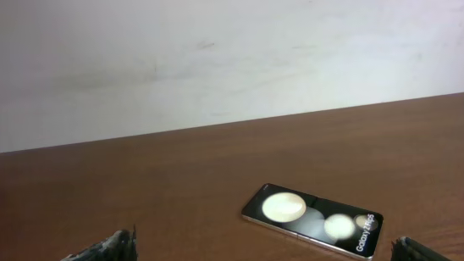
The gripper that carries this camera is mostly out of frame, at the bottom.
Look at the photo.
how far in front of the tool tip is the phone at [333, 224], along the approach Close to 181 mm.
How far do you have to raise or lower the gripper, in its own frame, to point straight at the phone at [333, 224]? Go 145 mm down.
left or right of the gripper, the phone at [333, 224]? Easy: right.
